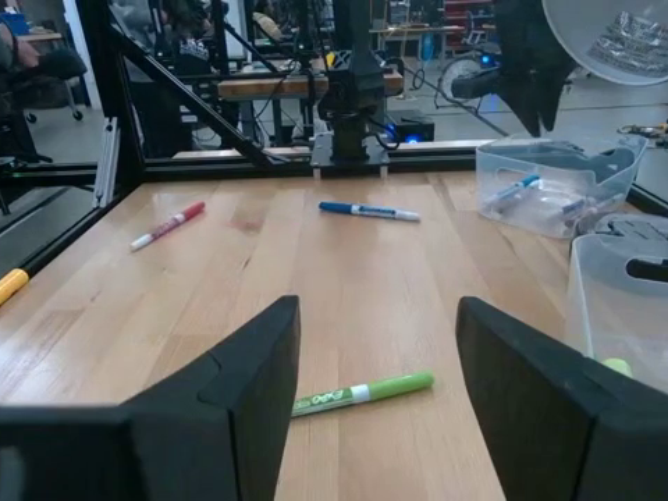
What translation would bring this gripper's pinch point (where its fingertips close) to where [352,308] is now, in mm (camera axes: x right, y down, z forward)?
(6, 34, 301)

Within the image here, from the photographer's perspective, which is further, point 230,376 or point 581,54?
point 581,54

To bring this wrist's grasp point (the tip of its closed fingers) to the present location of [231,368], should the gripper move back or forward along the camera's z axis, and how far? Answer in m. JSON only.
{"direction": "back", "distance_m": 0.039}

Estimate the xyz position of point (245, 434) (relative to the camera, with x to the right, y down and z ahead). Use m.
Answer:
(-0.013, 0.026, 0.065)

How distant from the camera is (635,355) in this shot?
13.07 inches

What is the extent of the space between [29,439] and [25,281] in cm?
54.2

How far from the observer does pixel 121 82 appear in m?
0.703

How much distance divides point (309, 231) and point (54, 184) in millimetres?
530

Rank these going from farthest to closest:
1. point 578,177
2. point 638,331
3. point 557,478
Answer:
point 578,177
point 638,331
point 557,478

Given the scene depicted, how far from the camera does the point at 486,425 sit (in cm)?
8.9

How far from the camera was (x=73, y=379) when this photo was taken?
342mm

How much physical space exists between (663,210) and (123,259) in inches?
25.44

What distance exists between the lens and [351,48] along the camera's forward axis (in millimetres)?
660

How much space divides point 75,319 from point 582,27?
0.509 m

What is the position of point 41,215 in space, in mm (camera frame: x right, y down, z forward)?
(-438, -53, 669)

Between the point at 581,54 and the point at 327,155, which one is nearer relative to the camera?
the point at 581,54

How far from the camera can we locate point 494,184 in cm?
57.7

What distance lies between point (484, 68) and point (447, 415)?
37.6cm

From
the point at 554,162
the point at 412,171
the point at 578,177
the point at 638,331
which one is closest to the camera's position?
the point at 638,331

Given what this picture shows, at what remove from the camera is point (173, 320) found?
0.406 m

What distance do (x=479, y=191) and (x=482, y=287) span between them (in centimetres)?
20.4

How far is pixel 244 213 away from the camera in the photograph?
630mm

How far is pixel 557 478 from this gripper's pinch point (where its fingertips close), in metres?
0.051

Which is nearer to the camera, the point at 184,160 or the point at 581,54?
the point at 581,54

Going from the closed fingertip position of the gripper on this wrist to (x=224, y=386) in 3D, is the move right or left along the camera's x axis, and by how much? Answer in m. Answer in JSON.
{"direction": "left", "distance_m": 0.026}

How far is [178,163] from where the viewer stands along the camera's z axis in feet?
2.619

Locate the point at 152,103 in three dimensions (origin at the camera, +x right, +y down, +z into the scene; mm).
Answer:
(-317, -256, 785)
